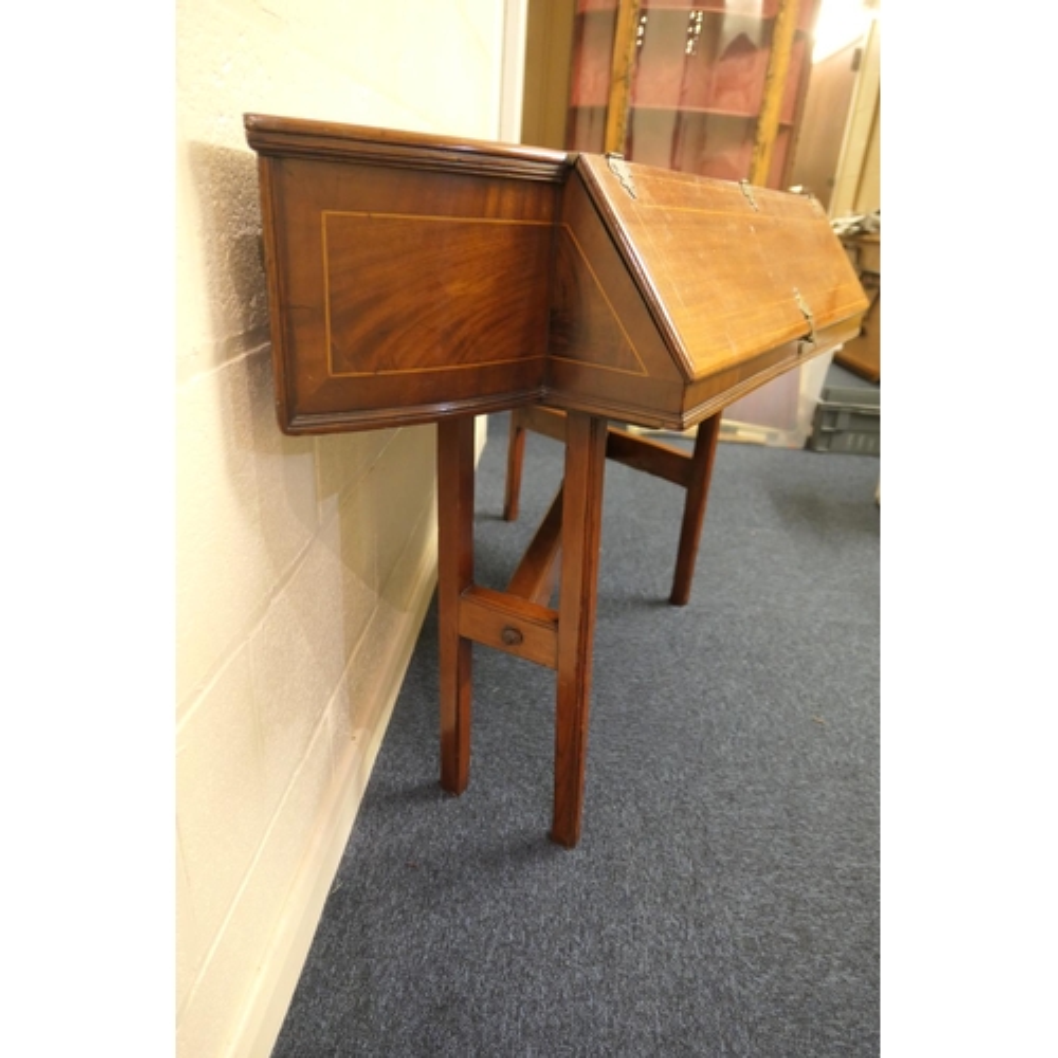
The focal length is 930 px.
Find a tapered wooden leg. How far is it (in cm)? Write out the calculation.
Pixel: (576, 616)
Opposite edges: (568, 845), (585, 417)
Apparent size = sqrt((585 - 568)**2 + (845 - 417)**2) = 428 px
True size ~ 56.0 cm
Distance from the camera = focal length * true size / apparent size = 930 * 56.0 / 428 = 121.7 cm
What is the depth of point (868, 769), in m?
1.57
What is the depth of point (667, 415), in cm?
99.0
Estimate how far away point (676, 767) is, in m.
1.53
